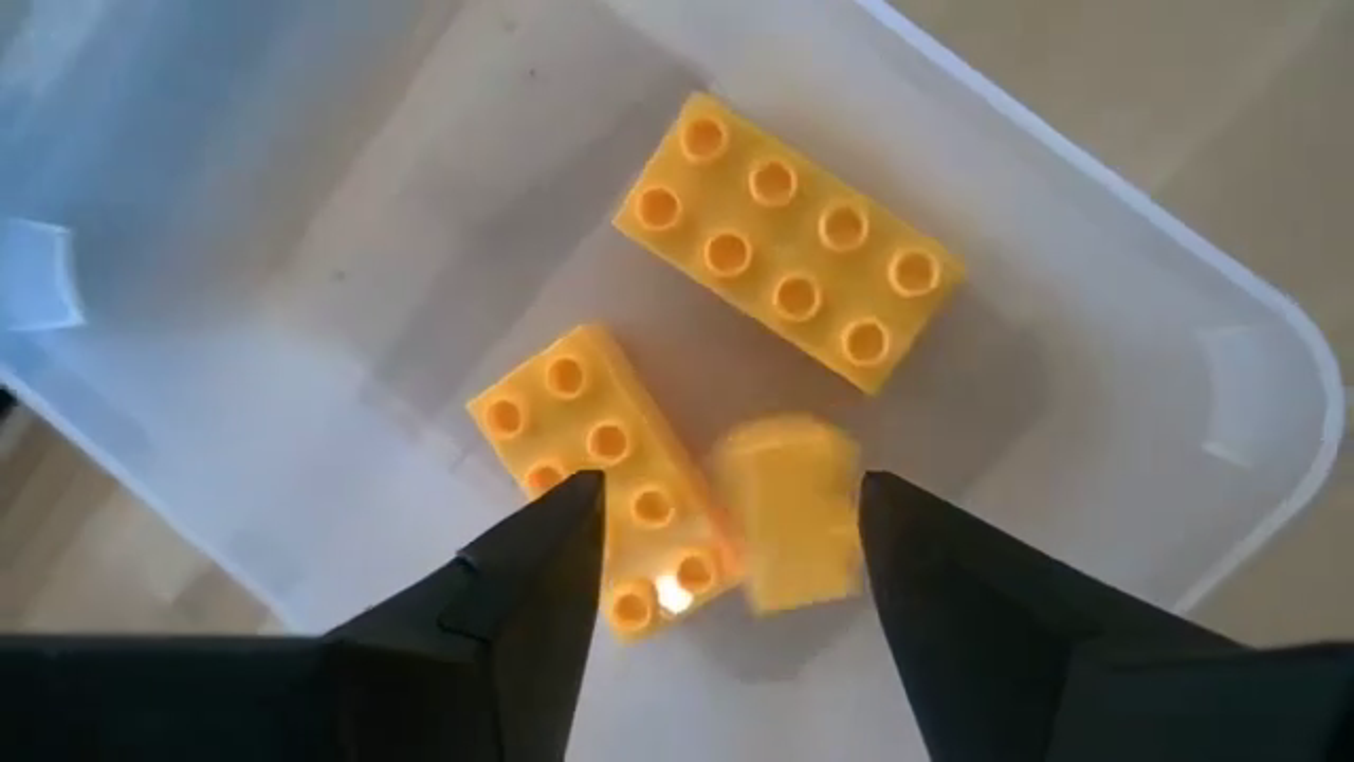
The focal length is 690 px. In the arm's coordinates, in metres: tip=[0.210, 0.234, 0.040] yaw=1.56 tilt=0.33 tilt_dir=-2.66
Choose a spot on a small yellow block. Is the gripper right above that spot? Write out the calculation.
Small yellow block: pixel (788, 519)
Where the gripper would land: (750, 488)
Offset right in the image ~ 0.006 m
Offset up in the image ~ -0.006 m
Image right, in the arm's axes = (cos(yaw), sin(yaw)) = (cos(1.56), sin(1.56)) = (0.011, 1.000)
Image up, in the arm's axes = (-sin(yaw), cos(yaw)) = (-1.000, 0.011)
Move = offset right * image right + offset up * image up = 0.006 * (0.011, 1.000) + (-0.006) * (-1.000, 0.011) = (0.006, 0.006) m
New position = tip + move = (0.210, 0.234) + (0.006, 0.006) = (0.216, 0.240) m
Distance to move = sqrt(0.006**2 + 0.006**2) = 0.008 m
Lined up (within 0.02 m)? 0.008 < 0.02, so yes
